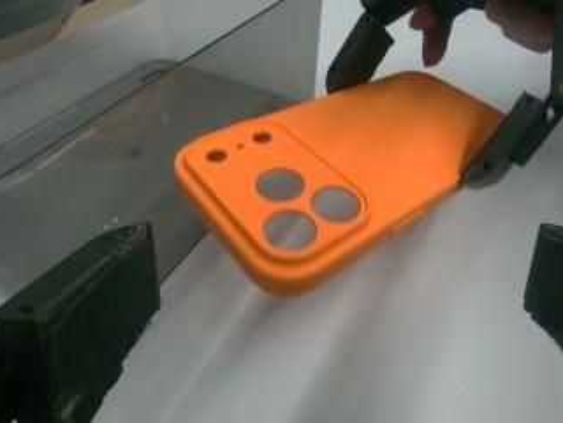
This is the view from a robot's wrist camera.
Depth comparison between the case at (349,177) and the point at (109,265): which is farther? case at (349,177)
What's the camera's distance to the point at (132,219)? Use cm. 16.2
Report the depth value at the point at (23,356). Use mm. 58
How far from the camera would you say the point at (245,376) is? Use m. 0.169
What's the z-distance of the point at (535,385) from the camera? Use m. 0.163
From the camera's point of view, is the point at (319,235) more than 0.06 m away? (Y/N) Y
